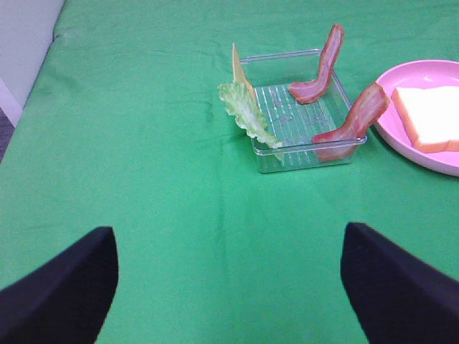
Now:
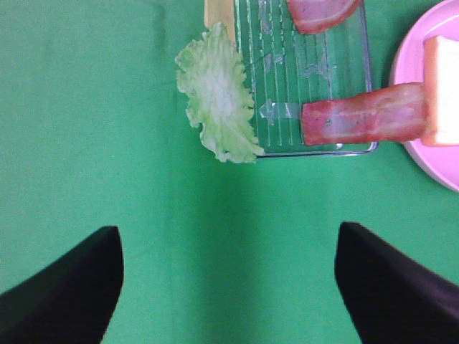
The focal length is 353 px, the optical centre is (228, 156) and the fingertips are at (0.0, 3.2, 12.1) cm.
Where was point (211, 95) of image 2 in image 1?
[241, 111]
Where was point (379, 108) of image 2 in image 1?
[358, 112]
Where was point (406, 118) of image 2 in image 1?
[374, 105]
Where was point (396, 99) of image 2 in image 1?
[365, 99]
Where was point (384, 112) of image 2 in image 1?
[361, 111]
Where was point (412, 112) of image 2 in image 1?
[376, 100]
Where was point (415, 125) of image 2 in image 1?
[380, 104]
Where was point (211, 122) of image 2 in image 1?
[243, 119]
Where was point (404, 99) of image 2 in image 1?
[369, 95]
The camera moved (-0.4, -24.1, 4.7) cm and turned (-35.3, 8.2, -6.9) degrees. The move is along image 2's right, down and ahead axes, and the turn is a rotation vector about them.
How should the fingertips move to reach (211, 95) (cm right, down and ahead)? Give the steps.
In image 1: (241, 111)
Lens distortion: small
With the camera's turn undone = (241, 111) rotated by (35.3, -8.2, 6.9) degrees = (208, -170)
Parallax in y = -170 - 95 = -265 px
Pixels from centre = -170 - 156 = -326 px
Depth = (focal length × move down - pixels from centre × move ahead) / parallax = (353 × (-24.1) - (-326) × 4.7) / (-265) = (-8507.3 - (-1532.2)) / (-265) = -6975.1 / (-265) = 26.3 cm
Right of the camera = (x - centre x) × depth / focal length = (211 - 228) × 26.3 / 353 = -1.3 cm
Down from the camera = (y - centre y) × depth / focal length = (95 - 156) × 26.3 / 353 = -4.5 cm
From the fingertips = (right, down, depth) - fingertips = (-1.3, -4.5, 26.3) - (0.0, 3.2, 12.1) = (-1.3, -7.7, 14.2) cm
Between the fingers? no
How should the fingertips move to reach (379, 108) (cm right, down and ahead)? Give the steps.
In image 1: (358, 112)
Lens distortion: small
With the camera's turn undone = (358, 112) rotated by (35.3, -8.2, 6.9) degrees = (353, -135)
Parallax in y = -135 - 108 = -243 px
Pixels from centre = -135 - 156 = -291 px
Depth = (focal length × move down - pixels from centre × move ahead) / parallax = (353 × (-24.1) - (-291) × 4.7) / (-243) = (-8507.3 - (-1367.7)) / (-243) = -7139.6 / (-243) = 29.4 cm
Right of the camera = (x - centre x) × depth / focal length = (379 - 228) × 29.4 / 353 = 12.6 cm
Down from the camera = (y - centre y) × depth / focal length = (108 - 156) × 29.4 / 353 = -4.0 cm
From the fingertips = (right, down, depth) - fingertips = (12.6, -4.0, 29.4) - (0.0, 3.2, 12.1) = (12.6, -7.2, 17.3) cm
Between the fingers? no
